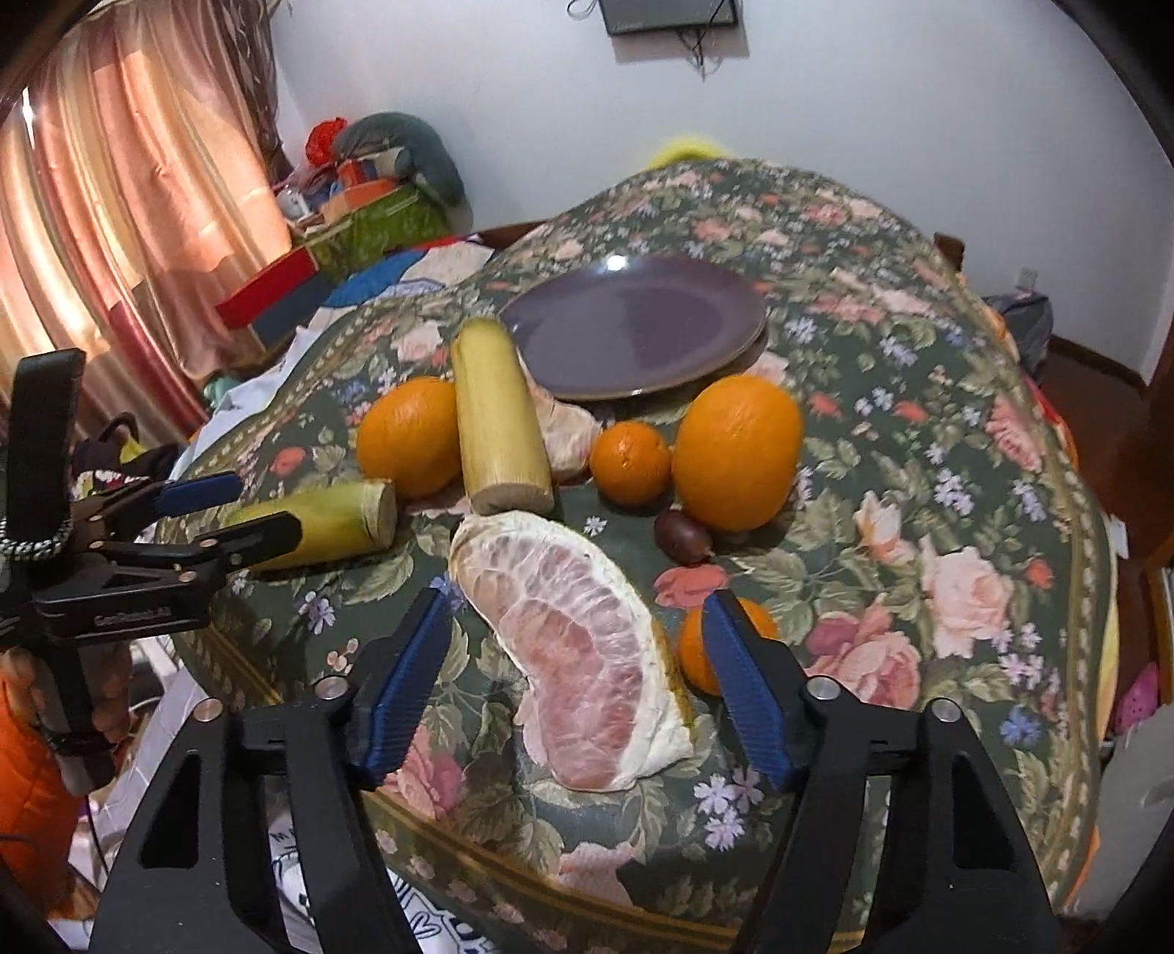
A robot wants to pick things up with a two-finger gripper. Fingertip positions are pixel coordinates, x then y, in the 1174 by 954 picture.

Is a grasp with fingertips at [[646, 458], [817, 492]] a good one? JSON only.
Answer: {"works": true}

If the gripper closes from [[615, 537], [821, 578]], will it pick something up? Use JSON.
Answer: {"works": false, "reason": "misses"}

